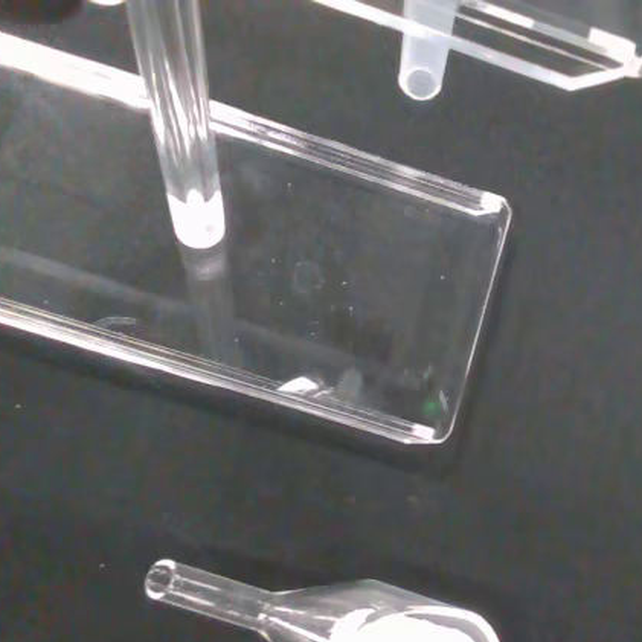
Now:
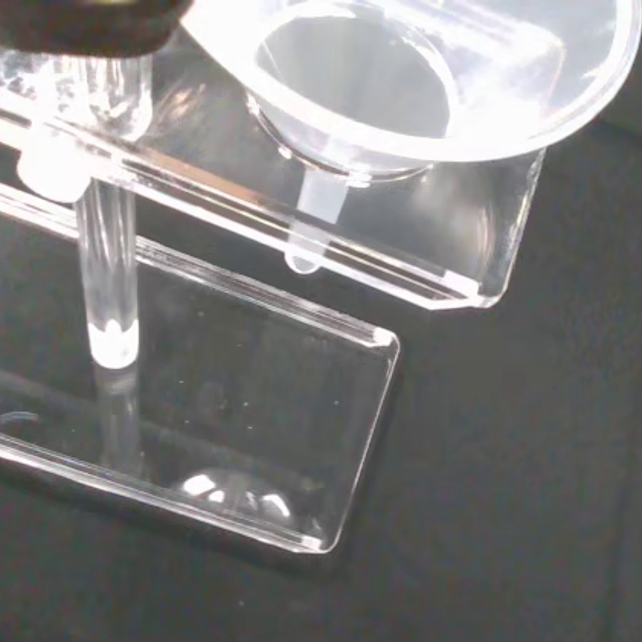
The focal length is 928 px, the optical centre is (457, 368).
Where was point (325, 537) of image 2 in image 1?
[438, 426]
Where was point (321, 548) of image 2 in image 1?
[434, 438]
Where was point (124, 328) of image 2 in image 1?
[206, 197]
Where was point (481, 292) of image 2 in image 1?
[639, 53]
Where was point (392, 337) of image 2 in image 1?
[502, 203]
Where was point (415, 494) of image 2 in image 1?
[536, 378]
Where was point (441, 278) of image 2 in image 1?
[585, 39]
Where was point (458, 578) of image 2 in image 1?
[588, 469]
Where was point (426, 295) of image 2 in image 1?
[565, 69]
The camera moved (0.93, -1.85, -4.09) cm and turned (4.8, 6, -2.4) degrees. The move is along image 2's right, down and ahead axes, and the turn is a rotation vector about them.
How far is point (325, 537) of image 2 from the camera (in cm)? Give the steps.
Match in image 1: (438, 426)
Lens distortion: small
With the camera's turn undone = (438, 426) rotated by (-4.8, -6, 2.4) degrees = (335, 503)
Parallax in y = 503 - 537 = -34 px
Pixels from centre = 503 - 368 = 135 px
Depth = (focal length * move down - pixels from centre * move ahead) / parallax = (928 * (-1.85) - 135 * (-4.09)) / (-34) = (-1716.8 - (-552.15)) / (-34) = -1164.65 / (-34) = 34.3 cm
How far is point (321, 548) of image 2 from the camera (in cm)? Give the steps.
Match in image 1: (434, 438)
Lens distortion: small
With the camera's turn undone = (434, 438) rotated by (-4.8, -6, 2.4) degrees = (331, 515)
Parallax in y = 515 - 548 = -33 px
Pixels from centre = 515 - 368 = 147 px
Depth = (focal length * move down - pixels from centre * move ahead) / parallax = (928 * (-1.85) - 147 * (-4.09)) / (-33) = (-1716.8 - (-601.23)) / (-33) = -1115.57 / (-33) = 33.8 cm
